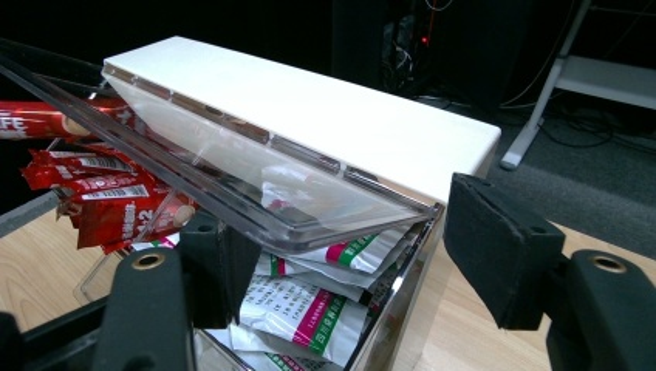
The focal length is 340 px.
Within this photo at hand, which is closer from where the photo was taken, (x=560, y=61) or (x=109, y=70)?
(x=109, y=70)

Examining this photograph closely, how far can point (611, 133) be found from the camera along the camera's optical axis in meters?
1.672

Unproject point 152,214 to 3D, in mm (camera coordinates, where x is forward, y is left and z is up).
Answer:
(179, 93, -15)

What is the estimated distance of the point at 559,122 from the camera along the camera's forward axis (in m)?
1.760

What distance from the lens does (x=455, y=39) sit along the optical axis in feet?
5.625

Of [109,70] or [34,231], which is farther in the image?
[34,231]

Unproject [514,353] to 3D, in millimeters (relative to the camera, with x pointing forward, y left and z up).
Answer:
(318, -178, -160)

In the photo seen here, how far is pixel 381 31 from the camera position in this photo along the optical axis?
4.721 ft

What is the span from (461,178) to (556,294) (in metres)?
0.037

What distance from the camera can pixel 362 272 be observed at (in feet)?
0.465

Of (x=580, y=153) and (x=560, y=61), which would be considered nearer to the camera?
(x=560, y=61)

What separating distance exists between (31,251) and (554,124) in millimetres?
2098

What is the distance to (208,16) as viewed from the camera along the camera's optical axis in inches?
41.83

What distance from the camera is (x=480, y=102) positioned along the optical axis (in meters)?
1.650

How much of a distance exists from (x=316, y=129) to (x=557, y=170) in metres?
1.681

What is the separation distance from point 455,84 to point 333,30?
2.477ft

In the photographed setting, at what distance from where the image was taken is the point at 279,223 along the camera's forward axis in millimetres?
70

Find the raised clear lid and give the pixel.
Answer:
(256,163)
